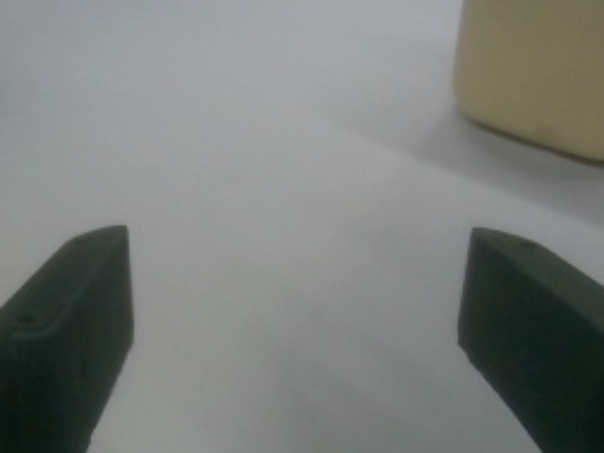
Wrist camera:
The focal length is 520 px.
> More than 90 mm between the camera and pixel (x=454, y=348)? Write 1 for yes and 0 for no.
1
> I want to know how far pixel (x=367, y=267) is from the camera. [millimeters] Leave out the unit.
195
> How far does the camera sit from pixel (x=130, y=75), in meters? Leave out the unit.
0.299
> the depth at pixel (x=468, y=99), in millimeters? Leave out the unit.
229
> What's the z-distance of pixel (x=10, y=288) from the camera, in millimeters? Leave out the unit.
197
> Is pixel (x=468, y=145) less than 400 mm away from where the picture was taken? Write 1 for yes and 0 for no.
1
